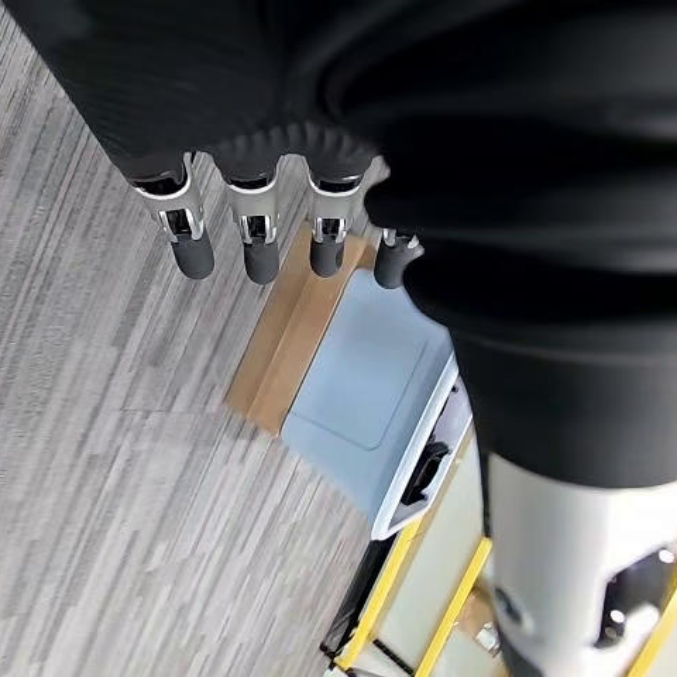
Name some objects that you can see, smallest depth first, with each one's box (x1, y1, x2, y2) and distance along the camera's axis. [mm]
- light blue plastic bin: [282, 271, 470, 539]; 775 mm
- brown cardboard box: [226, 224, 375, 436]; 868 mm

